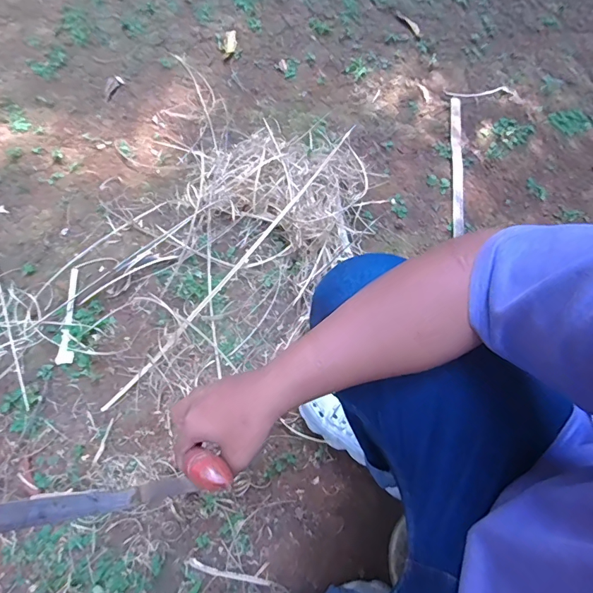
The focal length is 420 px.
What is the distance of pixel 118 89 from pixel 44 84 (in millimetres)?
209

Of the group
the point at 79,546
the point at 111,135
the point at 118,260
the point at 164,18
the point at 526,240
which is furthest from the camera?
the point at 164,18

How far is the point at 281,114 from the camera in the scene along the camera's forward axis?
1.11 meters

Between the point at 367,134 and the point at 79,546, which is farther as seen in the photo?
the point at 367,134

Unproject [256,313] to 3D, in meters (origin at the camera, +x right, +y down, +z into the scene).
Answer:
(-0.081, 0.034, 0.864)

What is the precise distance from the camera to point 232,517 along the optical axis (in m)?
0.73

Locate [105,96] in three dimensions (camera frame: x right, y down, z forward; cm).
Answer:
(-50.4, -52.8, 111.6)

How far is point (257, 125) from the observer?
1.07 m

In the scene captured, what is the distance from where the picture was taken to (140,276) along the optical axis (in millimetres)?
887

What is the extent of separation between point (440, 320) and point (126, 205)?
0.84 metres

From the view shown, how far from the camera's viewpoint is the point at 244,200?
0.91 metres

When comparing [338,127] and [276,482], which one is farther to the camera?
[338,127]

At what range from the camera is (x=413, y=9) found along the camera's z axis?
4.322 feet

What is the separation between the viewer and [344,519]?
733 millimetres

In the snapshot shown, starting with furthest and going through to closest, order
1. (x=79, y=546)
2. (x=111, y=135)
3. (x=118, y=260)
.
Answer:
(x=111, y=135)
(x=118, y=260)
(x=79, y=546)

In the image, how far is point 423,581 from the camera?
0.39 m

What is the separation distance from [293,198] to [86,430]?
59.7 centimetres

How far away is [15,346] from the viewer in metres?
0.81

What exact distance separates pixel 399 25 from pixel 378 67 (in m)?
0.22

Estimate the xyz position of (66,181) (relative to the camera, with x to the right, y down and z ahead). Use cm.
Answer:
(-54.8, -27.5, 100.8)

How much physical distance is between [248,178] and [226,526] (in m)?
0.68

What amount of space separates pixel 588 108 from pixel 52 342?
142.3cm

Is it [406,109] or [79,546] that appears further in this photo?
[406,109]
